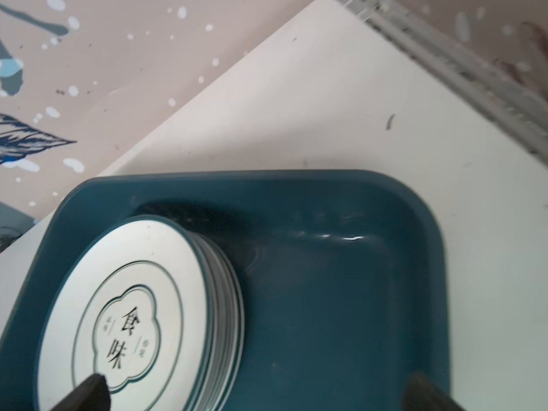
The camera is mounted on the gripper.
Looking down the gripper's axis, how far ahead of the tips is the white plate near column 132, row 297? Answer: Roughly 5.5 inches.
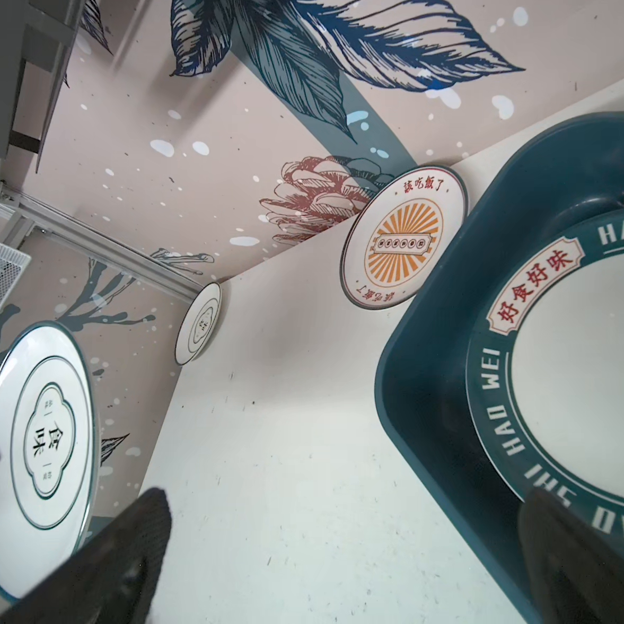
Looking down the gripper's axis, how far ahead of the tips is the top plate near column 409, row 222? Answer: Roughly 14.2 inches.
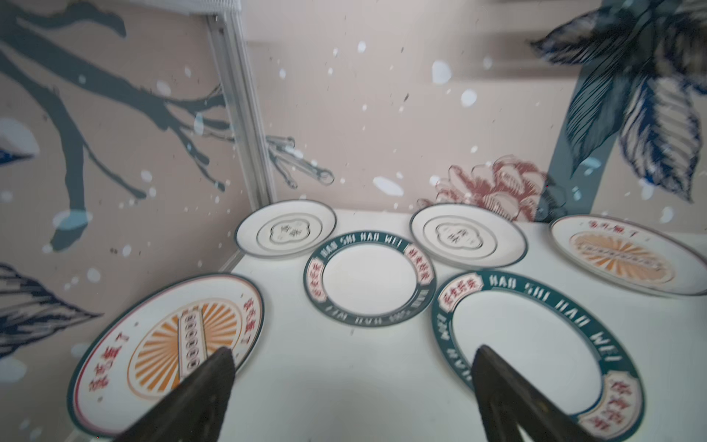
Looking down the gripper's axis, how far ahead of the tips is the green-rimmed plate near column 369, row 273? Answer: Roughly 8.8 inches.
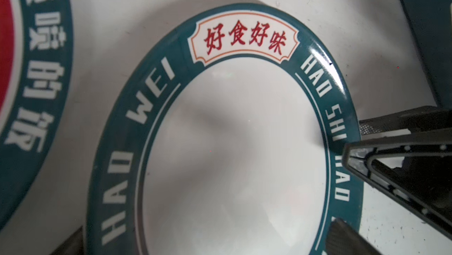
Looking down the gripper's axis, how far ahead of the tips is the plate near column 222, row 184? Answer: Roughly 1.2 inches.
